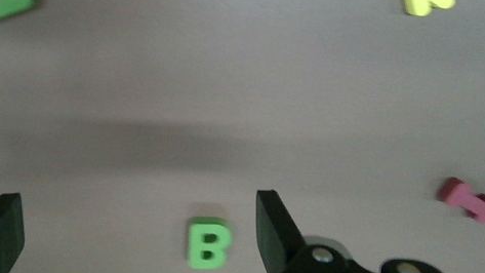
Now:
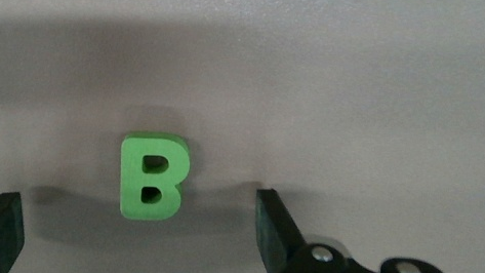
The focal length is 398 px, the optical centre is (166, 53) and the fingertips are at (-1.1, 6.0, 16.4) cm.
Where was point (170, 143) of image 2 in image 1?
[219, 226]
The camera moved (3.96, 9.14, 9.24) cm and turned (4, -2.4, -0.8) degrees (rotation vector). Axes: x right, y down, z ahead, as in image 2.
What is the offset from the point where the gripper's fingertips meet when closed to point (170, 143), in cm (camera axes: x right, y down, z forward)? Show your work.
Match in image 1: (219, 226)
Lens distortion: small
Corrected for the turn = (219, 226) rotated by (-4, 2.4, 0.8) degrees = (235, 262)
Disparity in y = 262 - 143 = 119 px
Pixels from centre = 262 - 53 = 209 px
Depth = (focal length × move down - pixels from centre × move ahead) / disparity = (398 × 9.14 - 209 × 9.24) / 119 = (3637.72 - 1931.16) / 119 = 1706.56 / 119 = 14.3 cm
Right of the camera = (x - centre x) × depth / focal length = (170 - 166) × 14.3 / 398 = 0.1 cm
Down from the camera = (y - centre y) × depth / focal length = (143 - 53) × 14.3 / 398 = 3.2 cm
From the fingertips = (right, down, depth) - fingertips = (0.1, 3.2, 14.3) - (-1.1, 6.0, 16.4) = (1.2, -2.8, -2.1) cm
If I closed now, would that point be between the fingertips? no
